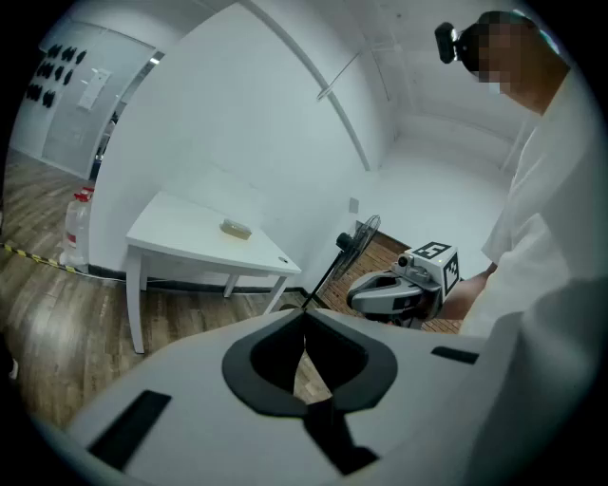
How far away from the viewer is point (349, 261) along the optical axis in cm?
149.1

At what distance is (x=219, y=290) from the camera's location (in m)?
1.184

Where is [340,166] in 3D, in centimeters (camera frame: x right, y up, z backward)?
(41.3, 88.1, -152.7)

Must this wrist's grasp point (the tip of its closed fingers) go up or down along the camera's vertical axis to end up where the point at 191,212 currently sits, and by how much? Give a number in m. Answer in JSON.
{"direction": "up", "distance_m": 0.216}

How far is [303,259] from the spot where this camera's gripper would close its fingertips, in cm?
181.6

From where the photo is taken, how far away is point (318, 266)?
220.7 centimetres

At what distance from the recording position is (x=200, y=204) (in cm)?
81.7

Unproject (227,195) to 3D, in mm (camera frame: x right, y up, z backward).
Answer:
(-547, 334, -915)

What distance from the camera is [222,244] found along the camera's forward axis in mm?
580

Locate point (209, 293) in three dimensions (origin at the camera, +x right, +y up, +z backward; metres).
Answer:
(-0.857, -0.465, -1.108)

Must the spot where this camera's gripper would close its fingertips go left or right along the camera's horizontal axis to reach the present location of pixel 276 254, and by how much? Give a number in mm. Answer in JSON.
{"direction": "left", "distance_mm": 182}

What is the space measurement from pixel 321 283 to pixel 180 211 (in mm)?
1540

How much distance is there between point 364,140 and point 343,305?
222.1cm

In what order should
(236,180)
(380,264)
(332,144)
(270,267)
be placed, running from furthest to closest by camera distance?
1. (380,264)
2. (332,144)
3. (236,180)
4. (270,267)

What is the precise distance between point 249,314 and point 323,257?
4.376 feet

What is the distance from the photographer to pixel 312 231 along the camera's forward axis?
1.749m

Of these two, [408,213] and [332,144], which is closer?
[332,144]

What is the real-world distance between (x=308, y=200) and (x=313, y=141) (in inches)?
22.68

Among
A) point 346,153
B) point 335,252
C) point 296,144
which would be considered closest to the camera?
point 296,144

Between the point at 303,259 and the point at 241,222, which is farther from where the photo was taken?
the point at 303,259

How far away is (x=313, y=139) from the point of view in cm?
112.7

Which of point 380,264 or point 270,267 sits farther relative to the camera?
point 380,264

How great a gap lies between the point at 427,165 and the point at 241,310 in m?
2.922

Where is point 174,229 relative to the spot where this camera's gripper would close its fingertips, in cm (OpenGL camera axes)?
(-49.3, 10.2, -31.3)

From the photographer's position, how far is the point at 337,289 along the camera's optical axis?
80.36 inches

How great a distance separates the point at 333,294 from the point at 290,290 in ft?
2.172

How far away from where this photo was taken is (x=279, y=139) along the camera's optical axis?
3.108 feet
